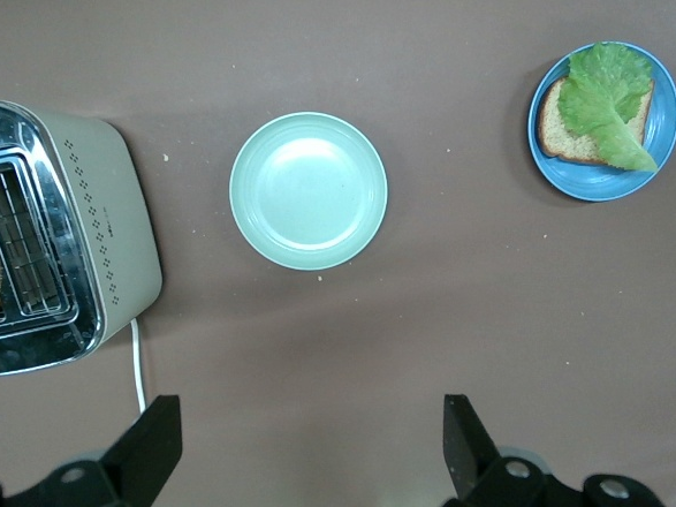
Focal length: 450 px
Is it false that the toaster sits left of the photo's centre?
no
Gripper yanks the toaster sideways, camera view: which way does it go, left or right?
right
